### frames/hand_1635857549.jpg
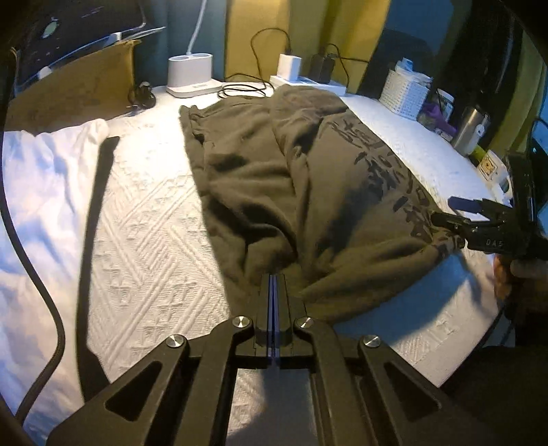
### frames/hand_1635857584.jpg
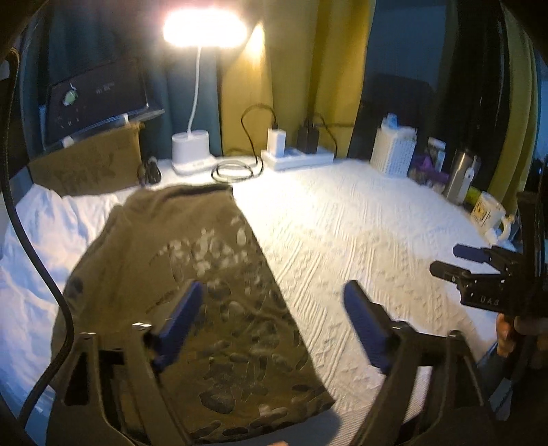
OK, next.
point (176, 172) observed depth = 16.7 in
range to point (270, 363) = 5.9 in
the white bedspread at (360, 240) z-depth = 12.1 in
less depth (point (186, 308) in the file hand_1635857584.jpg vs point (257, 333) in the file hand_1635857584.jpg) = point (186, 308) in the file hand_1635857584.jpg
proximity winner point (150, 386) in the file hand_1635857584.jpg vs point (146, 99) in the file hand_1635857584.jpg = point (150, 386) in the file hand_1635857584.jpg
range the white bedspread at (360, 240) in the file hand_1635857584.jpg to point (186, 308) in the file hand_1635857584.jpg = 11.2 in
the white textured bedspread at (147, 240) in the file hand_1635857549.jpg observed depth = 5.6 in
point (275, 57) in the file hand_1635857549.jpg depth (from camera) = 13.7 in
